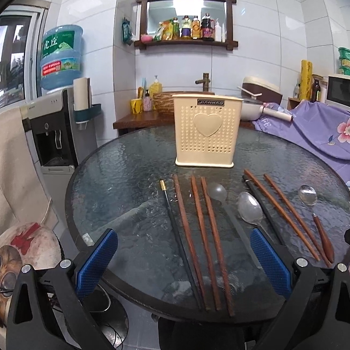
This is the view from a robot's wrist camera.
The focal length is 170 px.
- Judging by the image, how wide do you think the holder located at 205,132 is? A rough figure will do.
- The breadth of the holder located at 205,132 is about 5 in.
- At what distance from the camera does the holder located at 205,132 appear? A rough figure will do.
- The holder located at 205,132 lies at roughly 13 in from the camera.
